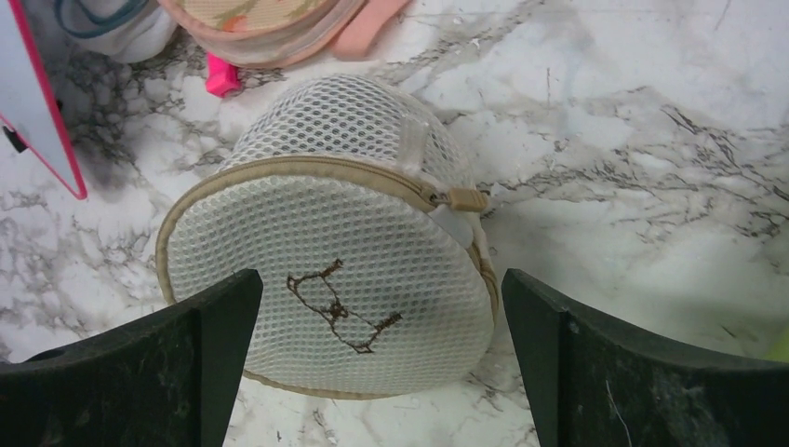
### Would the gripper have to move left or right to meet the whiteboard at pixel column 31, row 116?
left

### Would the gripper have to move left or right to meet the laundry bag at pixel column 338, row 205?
left

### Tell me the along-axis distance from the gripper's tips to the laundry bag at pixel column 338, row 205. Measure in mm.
around 25 mm

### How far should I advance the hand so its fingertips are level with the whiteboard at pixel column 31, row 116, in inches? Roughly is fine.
around 10 in

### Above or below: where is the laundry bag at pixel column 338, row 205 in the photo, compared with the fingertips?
above

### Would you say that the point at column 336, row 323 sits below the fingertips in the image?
yes

